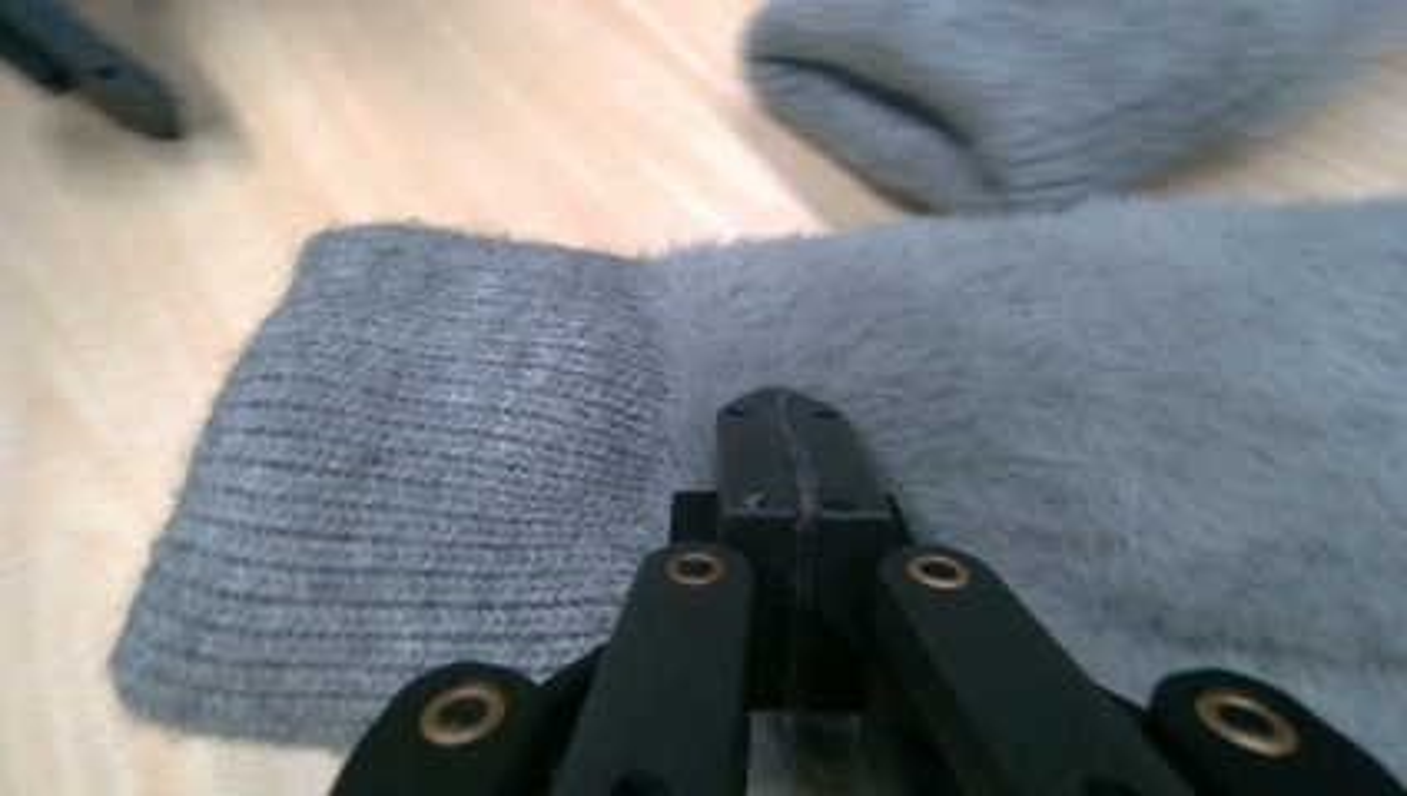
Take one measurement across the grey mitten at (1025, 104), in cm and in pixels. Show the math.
Actual size ≈ 12.0 cm
Edge pixels: (768, 104), (1312, 104)
Size in pixels = 1312 − 768 = 544 px
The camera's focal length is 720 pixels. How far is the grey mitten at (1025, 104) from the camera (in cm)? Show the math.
Depth = focal length × actual size ÷ size in pixels = 720 × 12.0 ÷ 544 = 15.9 cm
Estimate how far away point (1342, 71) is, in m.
0.162
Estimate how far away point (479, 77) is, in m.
0.176
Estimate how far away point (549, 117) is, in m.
0.169
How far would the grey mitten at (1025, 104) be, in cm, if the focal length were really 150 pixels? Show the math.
Depth = focal length × actual size ÷ size in pixels = 150 × 12.0 ÷ 544 = 3.3 cm
